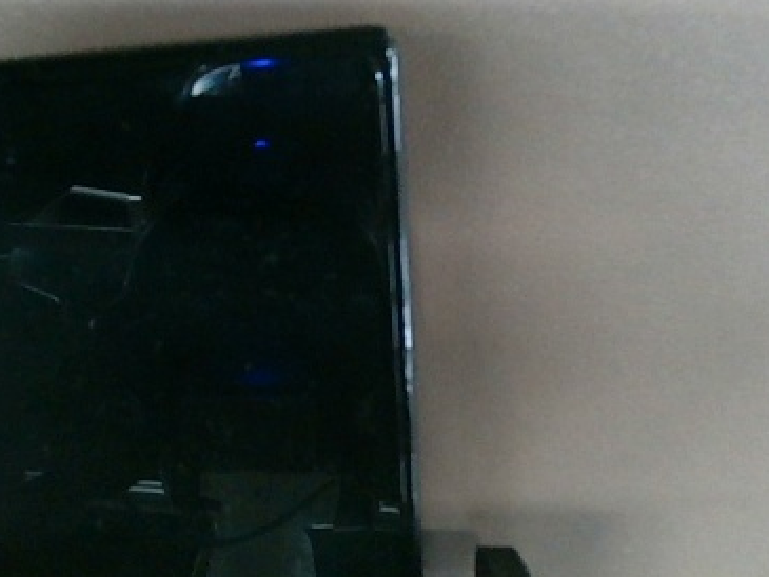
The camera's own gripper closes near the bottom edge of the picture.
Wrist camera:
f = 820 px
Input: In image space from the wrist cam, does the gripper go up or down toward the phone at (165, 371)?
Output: up
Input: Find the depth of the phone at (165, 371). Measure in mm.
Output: 119
